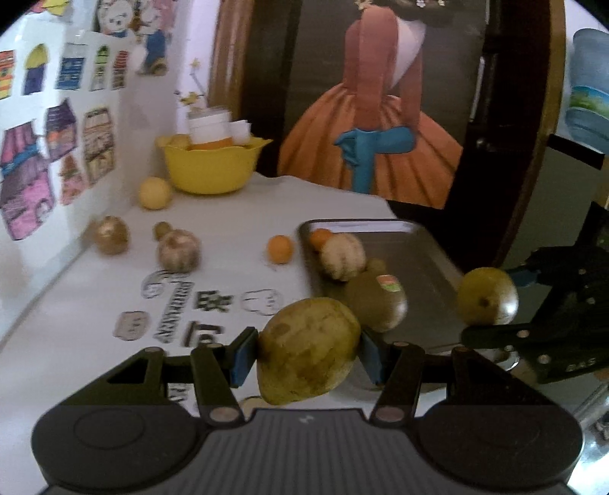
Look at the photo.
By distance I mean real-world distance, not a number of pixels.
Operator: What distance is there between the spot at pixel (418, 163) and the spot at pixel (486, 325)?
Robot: I'd say 31.7 inches.
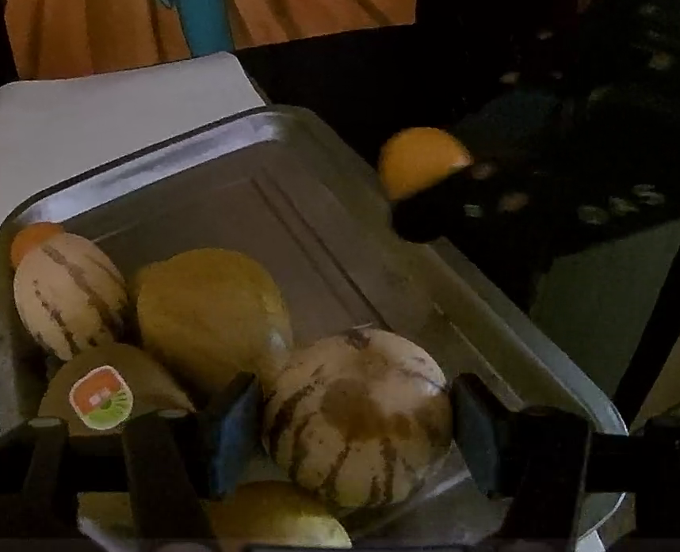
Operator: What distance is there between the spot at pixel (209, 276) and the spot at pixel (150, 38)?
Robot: I'd say 25.5 inches.
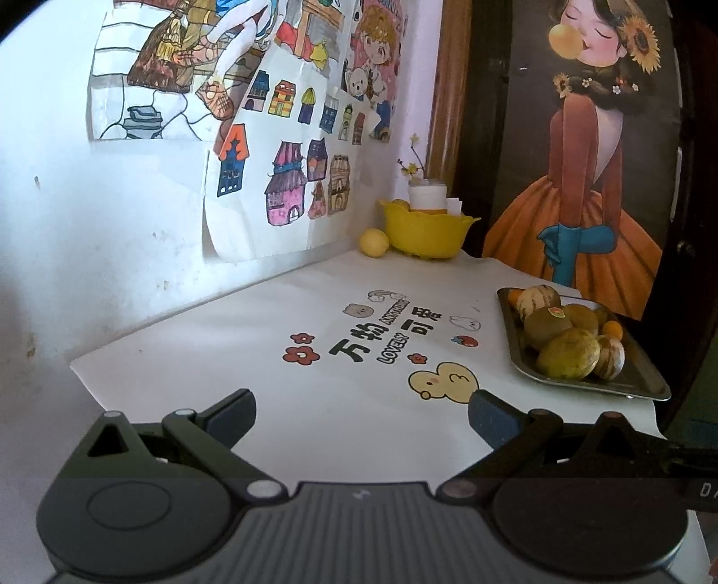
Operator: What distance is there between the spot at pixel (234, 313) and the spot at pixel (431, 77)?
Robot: I'd say 29.4 inches.
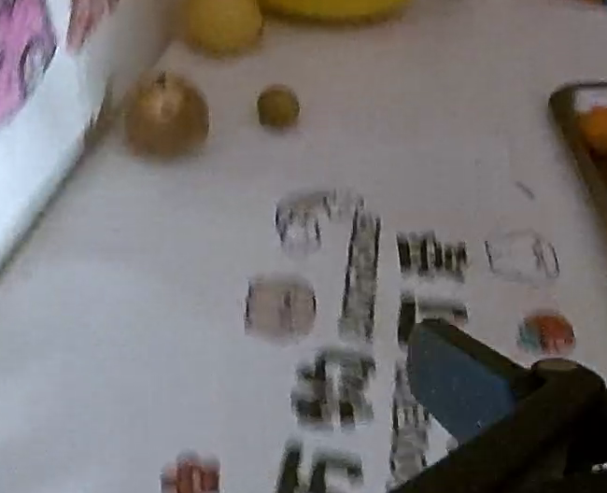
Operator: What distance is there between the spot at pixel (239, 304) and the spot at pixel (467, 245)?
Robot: I'd say 5.0 inches.
